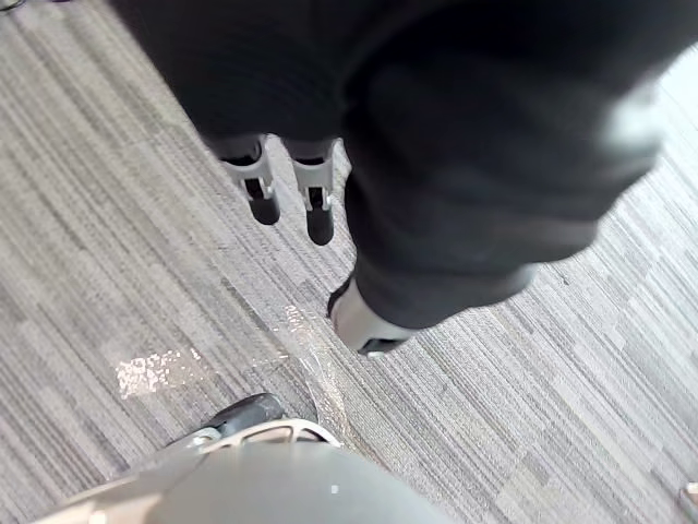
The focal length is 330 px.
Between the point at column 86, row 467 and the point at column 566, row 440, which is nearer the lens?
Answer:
The point at column 86, row 467.
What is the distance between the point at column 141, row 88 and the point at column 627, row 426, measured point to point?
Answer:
125cm.
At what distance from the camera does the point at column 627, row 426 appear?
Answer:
76cm.
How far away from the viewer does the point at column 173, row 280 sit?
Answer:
56cm.
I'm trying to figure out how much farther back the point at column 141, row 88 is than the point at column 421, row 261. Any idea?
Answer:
53cm.
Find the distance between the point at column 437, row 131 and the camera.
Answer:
5cm.
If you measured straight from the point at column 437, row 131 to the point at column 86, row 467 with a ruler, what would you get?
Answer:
65cm.
